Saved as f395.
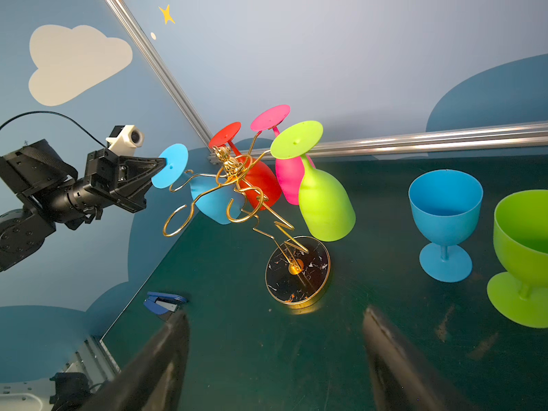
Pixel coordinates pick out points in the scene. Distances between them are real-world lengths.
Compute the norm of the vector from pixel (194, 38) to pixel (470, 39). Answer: 0.667 m
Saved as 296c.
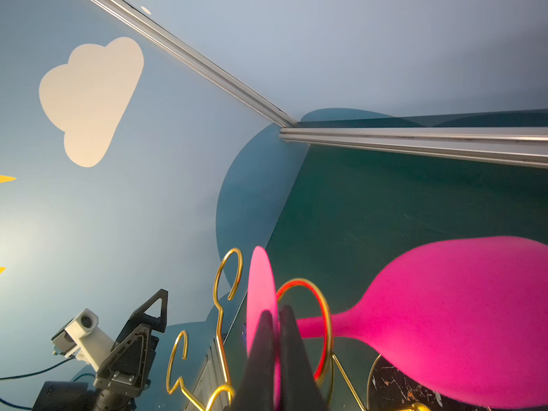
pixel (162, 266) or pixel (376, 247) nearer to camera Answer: Pixel (376, 247)
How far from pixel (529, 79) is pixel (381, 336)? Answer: 0.294 m
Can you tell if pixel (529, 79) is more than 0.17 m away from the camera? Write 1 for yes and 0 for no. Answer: 1
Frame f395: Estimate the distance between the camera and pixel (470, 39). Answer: 0.390 m
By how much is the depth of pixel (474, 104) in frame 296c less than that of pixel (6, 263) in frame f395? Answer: 0.044 m
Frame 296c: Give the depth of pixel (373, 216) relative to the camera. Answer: 0.459 m
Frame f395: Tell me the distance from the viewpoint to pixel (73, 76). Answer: 0.636 m
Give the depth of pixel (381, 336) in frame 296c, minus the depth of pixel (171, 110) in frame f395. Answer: -0.752 m
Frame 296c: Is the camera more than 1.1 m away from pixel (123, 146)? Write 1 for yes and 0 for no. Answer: 0
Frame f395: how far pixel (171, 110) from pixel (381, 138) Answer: 0.746 m
